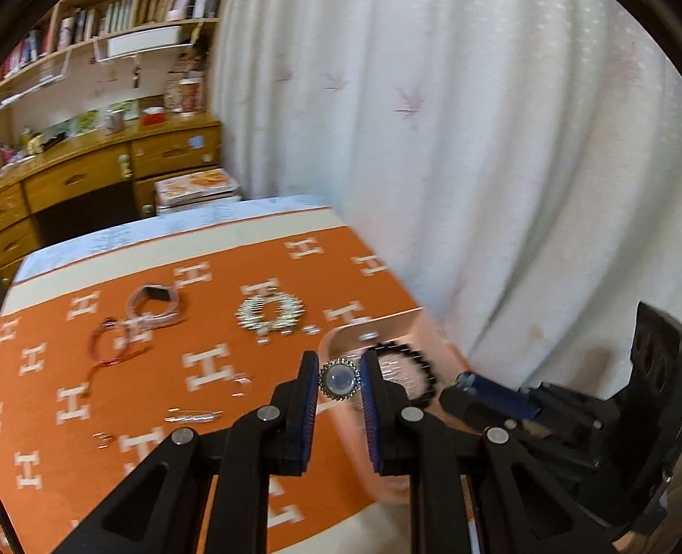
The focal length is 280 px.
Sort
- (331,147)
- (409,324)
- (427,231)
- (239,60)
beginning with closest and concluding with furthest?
(409,324) → (427,231) → (331,147) → (239,60)

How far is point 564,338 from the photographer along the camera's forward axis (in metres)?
0.22

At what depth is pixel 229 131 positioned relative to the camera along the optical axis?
2.837ft

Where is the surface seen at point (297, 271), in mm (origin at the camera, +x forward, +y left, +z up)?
(386, 60, 8)

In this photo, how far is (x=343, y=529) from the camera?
158mm

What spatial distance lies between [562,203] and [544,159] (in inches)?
1.74

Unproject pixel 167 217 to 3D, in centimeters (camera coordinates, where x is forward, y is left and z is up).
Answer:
(44.0, 31.8, 11.3)

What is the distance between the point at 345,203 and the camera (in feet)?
1.67

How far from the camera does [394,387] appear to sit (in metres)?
0.09

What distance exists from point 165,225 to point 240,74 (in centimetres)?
62.4

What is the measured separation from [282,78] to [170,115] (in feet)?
2.33

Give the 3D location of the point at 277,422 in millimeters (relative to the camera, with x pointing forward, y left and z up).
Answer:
(72, 18, -42)

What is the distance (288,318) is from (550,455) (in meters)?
0.28

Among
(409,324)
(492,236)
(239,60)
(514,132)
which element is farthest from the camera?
(239,60)

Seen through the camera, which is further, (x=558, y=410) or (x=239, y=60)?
(x=239, y=60)

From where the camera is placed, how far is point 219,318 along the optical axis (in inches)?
11.81

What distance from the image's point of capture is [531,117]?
0.18 metres

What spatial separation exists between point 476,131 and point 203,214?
1.488 feet

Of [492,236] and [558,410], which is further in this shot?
[492,236]

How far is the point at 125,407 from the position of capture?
0.626 ft

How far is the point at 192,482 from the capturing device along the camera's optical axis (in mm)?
50

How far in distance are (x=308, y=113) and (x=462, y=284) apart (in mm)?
459

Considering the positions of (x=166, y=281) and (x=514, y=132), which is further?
(x=166, y=281)
